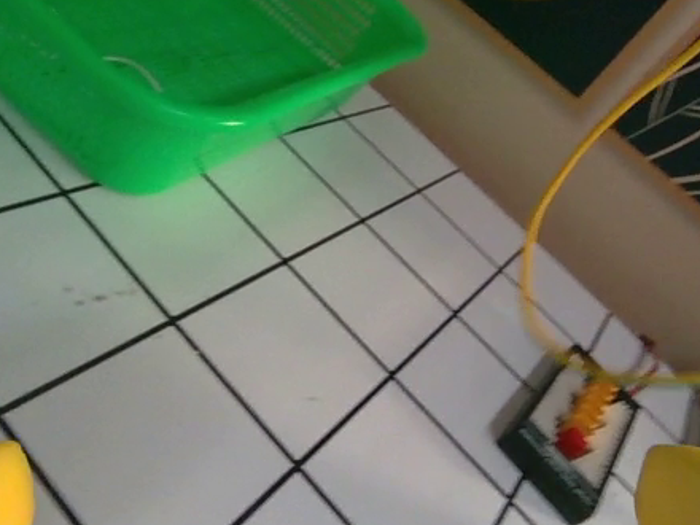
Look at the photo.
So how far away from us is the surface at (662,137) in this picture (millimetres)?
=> 604 millimetres
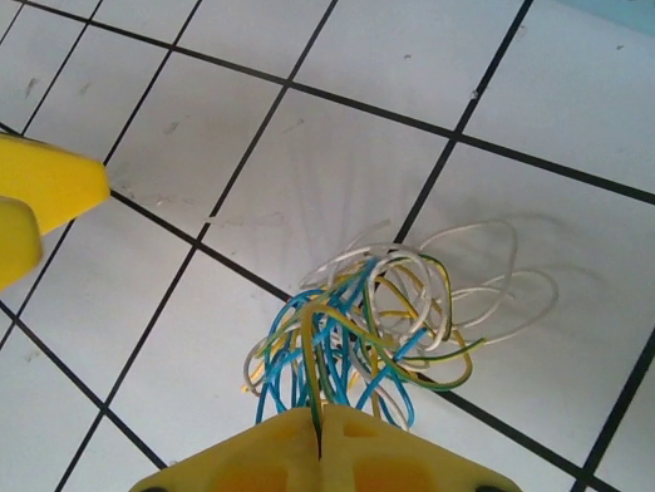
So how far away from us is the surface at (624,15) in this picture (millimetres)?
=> 200 millimetres
